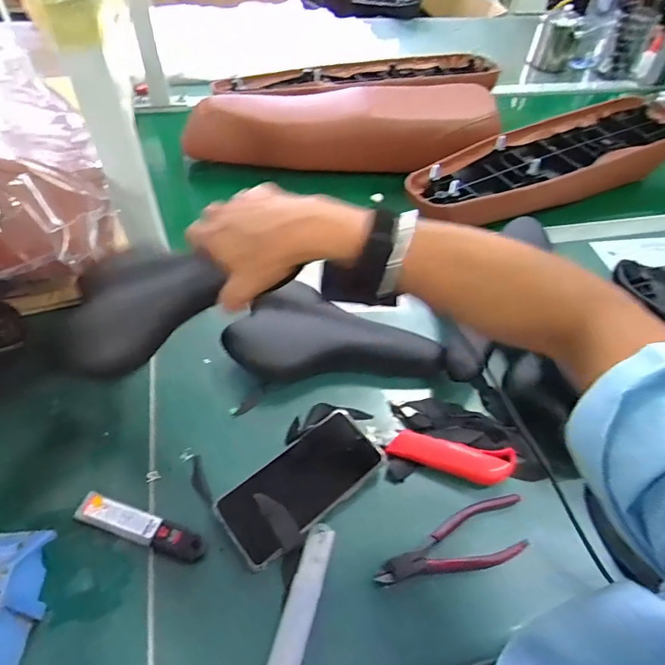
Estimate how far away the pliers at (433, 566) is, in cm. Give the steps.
Opposite edges: (373, 577), (528, 545)
Real size across the view ≈ 15.2 cm
Size in the image = √((528 - 373)² + (577 - 545)²) = 158 px
Focal length ≈ 470 px
Distance = focal length · real size / size in the image = 470 · 15.2 / 158 = 45.2 cm
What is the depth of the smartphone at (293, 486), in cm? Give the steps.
Opposite edges: (232, 541), (368, 438)
Real size across the view ≈ 17.2 cm
Size in the image = √((368 - 232)² + (541 - 438)²) = 171 px
Distance = focal length · real size / size in the image = 470 · 17.2 / 171 = 47.3 cm
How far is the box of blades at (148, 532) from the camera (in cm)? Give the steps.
Opposite edges: (80, 504), (205, 554)
Real size across the view ≈ 12.6 cm
Size in the image = √((205 - 80)² + (554 - 504)²) = 135 px
Distance = focal length · real size / size in the image = 470 · 12.6 / 135 = 43.9 cm
